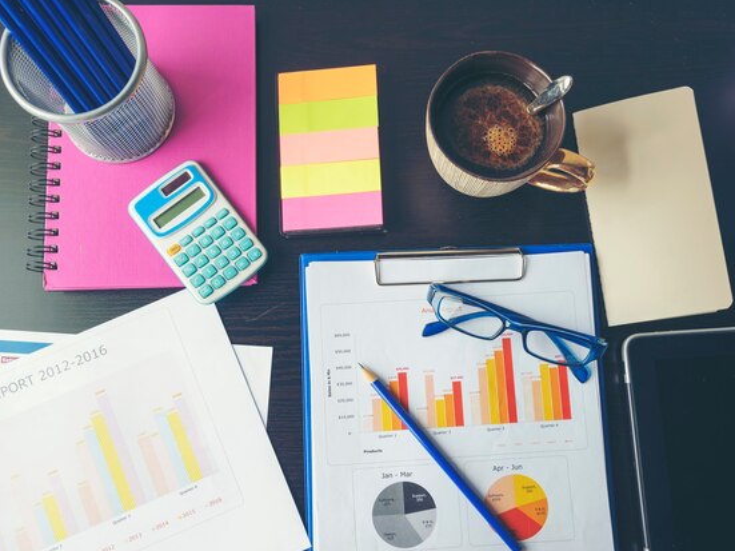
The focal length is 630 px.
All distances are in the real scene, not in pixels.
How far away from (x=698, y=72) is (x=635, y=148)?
119 mm

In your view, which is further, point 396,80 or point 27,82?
point 396,80

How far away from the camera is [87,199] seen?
24.0 inches

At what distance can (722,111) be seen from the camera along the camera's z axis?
0.64m

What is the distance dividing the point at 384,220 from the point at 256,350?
0.18 metres

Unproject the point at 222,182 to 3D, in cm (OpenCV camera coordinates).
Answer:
(-14, -9, 61)

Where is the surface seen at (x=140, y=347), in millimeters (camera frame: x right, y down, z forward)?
(-212, 67, 592)

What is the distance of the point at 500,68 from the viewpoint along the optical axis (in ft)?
1.83

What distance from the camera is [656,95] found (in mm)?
626

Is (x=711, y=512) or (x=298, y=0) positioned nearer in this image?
(x=711, y=512)

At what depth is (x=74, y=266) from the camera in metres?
0.60

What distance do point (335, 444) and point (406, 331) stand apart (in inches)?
4.9

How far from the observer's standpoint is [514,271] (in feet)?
1.99

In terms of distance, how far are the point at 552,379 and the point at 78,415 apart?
444 millimetres

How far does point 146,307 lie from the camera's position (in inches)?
23.6

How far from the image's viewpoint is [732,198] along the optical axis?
2.05 feet

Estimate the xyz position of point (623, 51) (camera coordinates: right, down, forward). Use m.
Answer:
(0.27, -0.23, 0.65)

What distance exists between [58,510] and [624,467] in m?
0.52

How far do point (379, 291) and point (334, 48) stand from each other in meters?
0.26

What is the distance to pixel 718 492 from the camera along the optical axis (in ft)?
1.77
